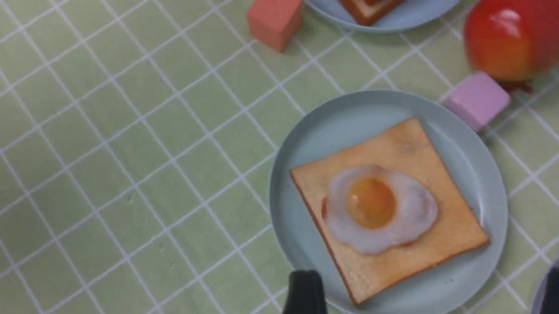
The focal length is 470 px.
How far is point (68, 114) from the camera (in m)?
0.428
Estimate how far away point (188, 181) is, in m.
0.406
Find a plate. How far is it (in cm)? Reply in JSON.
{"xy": [361, 113], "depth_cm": 41.1}
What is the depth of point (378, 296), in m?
0.369
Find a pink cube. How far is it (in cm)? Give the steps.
Location: (478, 100)
Edge pixels: (461, 118), (495, 82)
Size in the image = sqrt((495 - 461)^2 + (118 - 82)^2) = 50 px
Physical size: about 3.9 cm
Distance = focal length * physical size / size in the image = 470 * 3.9 / 50 = 36.7 cm
